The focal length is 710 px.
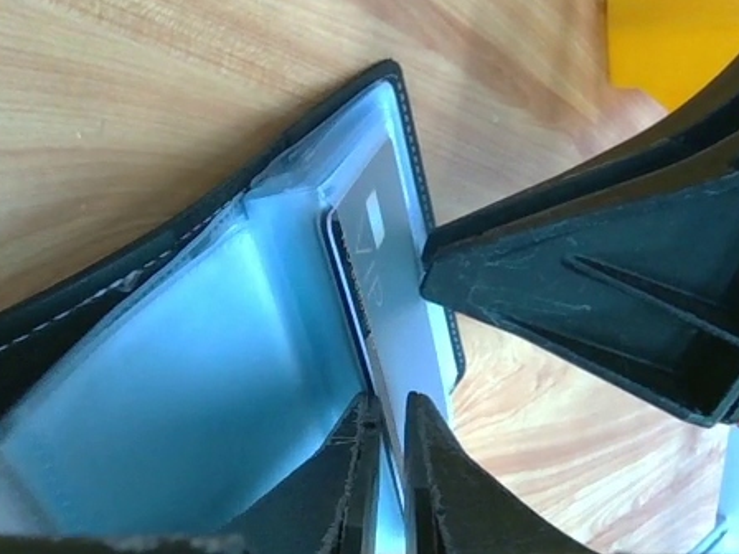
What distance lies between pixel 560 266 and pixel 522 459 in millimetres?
144

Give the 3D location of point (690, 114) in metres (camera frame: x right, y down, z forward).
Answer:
(0.081, -0.041, 0.178)

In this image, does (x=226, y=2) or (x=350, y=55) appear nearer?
(x=226, y=2)

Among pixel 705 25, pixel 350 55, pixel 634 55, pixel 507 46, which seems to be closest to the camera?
pixel 350 55

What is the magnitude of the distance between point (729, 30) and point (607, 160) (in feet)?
0.442

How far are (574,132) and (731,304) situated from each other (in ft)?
0.477

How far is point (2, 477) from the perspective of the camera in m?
0.110

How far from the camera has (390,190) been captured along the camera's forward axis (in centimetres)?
17.3

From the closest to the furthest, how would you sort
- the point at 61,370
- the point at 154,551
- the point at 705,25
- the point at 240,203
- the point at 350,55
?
the point at 154,551
the point at 61,370
the point at 240,203
the point at 350,55
the point at 705,25

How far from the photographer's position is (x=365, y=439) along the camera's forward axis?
11.2cm

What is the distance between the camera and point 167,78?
0.140 meters

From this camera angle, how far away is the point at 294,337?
149 mm

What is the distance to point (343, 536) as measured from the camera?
7.7 centimetres

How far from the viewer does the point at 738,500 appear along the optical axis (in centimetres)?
69.3

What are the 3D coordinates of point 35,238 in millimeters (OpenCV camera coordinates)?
(-56, -6, 122)

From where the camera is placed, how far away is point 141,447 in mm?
124

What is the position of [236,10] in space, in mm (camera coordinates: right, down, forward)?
(-27, -55, 151)

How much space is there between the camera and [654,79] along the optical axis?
11.83 inches

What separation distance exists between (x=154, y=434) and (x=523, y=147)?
0.181 m

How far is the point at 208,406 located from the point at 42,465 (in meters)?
0.031

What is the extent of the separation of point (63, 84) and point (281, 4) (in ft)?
0.185

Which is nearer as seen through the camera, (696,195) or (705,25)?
(696,195)
